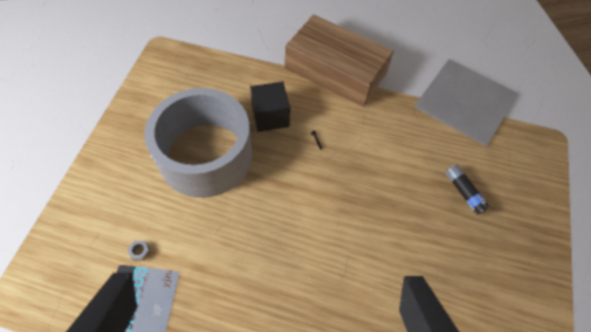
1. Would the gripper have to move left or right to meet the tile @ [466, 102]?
That's right.
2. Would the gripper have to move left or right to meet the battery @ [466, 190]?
That's right.
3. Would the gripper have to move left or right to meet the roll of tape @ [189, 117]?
That's left.
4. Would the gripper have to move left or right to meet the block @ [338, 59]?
That's right.
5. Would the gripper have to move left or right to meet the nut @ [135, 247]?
That's left.
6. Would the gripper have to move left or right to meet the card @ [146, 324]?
That's left.
